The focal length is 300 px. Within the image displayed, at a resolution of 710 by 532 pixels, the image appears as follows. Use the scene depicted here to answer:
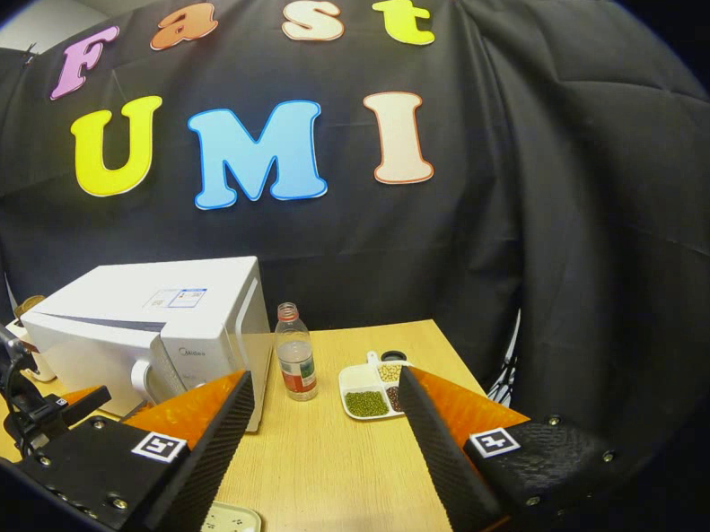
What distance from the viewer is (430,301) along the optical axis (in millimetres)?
829

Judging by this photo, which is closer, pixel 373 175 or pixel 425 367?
pixel 425 367

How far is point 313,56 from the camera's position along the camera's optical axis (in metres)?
0.582

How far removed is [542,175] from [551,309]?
39.8 cm

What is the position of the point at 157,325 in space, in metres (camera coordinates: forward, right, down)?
(0.291, -0.244, 0.088)

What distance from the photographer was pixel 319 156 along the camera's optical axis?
2.201ft

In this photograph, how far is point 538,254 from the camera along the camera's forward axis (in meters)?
0.646

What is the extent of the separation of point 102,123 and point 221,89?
0.384 m

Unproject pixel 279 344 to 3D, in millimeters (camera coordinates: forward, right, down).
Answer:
(422, -115, 139)

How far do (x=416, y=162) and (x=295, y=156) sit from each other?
0.317 m

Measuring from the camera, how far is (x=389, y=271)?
2.571 ft

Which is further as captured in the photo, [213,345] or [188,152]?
[188,152]

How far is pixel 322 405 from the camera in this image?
1.503 ft

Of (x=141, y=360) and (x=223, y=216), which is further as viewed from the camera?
(x=223, y=216)

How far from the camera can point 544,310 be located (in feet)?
2.128

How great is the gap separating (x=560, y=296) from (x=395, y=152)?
62.0cm

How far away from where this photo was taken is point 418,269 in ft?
2.602

